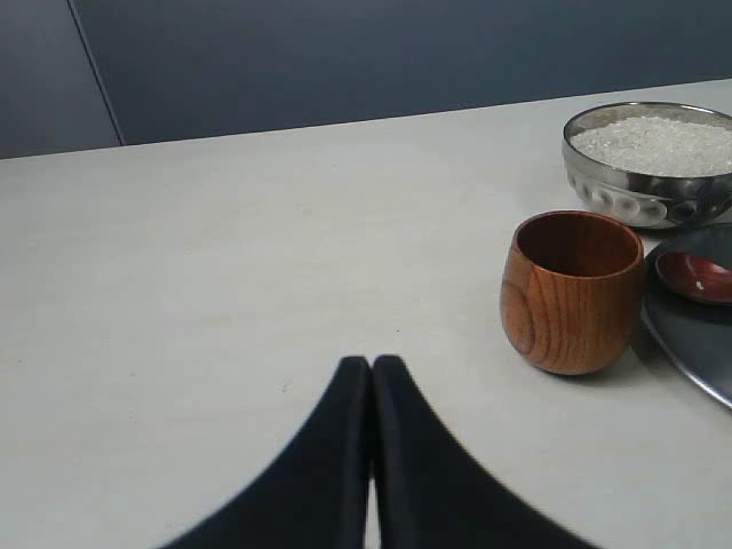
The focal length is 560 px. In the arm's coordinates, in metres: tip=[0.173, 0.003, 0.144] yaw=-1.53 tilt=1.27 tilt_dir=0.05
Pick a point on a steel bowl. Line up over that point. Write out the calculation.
Steel bowl: pixel (652, 200)
Spot straight below the gripper: below the image
Offset right in the image ≈ 0.193 m
Offset up in the image ≈ 0.256 m
Image right, in the arm's axes = (cos(yaw), sin(yaw)) = (cos(-1.53), sin(-1.53)) = (0.041, -0.999)
Image up, in the arm's axes = (-sin(yaw), cos(yaw)) = (0.999, 0.041)
Move = offset right × image right + offset up × image up = 0.193 × (0.041, -0.999) + 0.256 × (0.999, 0.041) = (0.264, -0.182) m
Target = tip + move = (0.173, 0.003) + (0.264, -0.182) = (0.437, -0.179) m
Distance to move = √(0.264² + (-0.182)²) = 0.321 m
Lined up before the move (within 0.02 m)? 0.321 ≥ 0.02, so no
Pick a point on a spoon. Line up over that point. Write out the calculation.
Spoon: pixel (690, 275)
Spot straight below the gripper: below the image
Offset right in the image ≈ 0.210 m
Offset up in the image ≈ 0.216 m
Image right, in the arm's axes = (cos(yaw), sin(yaw)) = (cos(-1.53), sin(-1.53)) = (0.041, -0.999)
Image up, in the arm's axes = (-sin(yaw), cos(yaw)) = (0.999, 0.041)
Move = offset right × image right + offset up × image up = 0.210 × (0.041, -0.999) + 0.216 × (0.999, 0.041) = (0.224, -0.201) m
Target = tip + move = (0.173, 0.003) + (0.224, -0.201) = (0.397, -0.198) m
Distance to move = √(0.224² + (-0.201)²) = 0.301 m
Lined up before the move (within 0.02 m)? 0.301 ≥ 0.02, so no
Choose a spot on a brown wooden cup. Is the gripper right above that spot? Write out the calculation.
Brown wooden cup: pixel (563, 291)
Spot straight below the gripper: below the image
Offset right in the image ≈ 0.096 m
Offset up in the image ≈ 0.138 m
Image right, in the arm's axes = (cos(yaw), sin(yaw)) = (cos(-1.53), sin(-1.53)) = (0.041, -0.999)
Image up, in the arm's axes = (-sin(yaw), cos(yaw)) = (0.999, 0.041)
Move = offset right × image right + offset up × image up = 0.096 × (0.041, -0.999) + 0.138 × (0.999, 0.041) = (0.142, -0.090) m
Target = tip + move = (0.173, 0.003) + (0.142, -0.090) = (0.315, -0.087) m
Distance to move = √(0.142² + (-0.090)²) = 0.168 m
Lined up (within 0.02 m)? 0.168 ≥ 0.02, so no
